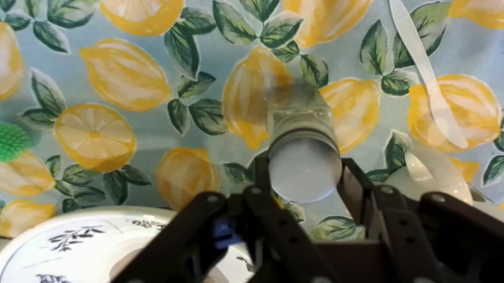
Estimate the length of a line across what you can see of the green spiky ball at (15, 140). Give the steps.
Actual size ≈ 3.2 cm
Edges: (15, 125), (15, 158)
Apparent size = 158 - 125 = 33 px
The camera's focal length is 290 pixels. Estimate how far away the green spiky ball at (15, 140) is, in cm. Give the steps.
Distance from the camera = focal length · actual size / apparent size = 290 · 3.2 / 33 = 28.1 cm
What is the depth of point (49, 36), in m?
0.255
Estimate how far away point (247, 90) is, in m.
0.262
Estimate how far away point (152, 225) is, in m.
0.306
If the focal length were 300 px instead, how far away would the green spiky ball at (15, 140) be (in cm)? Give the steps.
Distance from the camera = focal length · actual size / apparent size = 300 · 3.2 / 33 = 29.1 cm
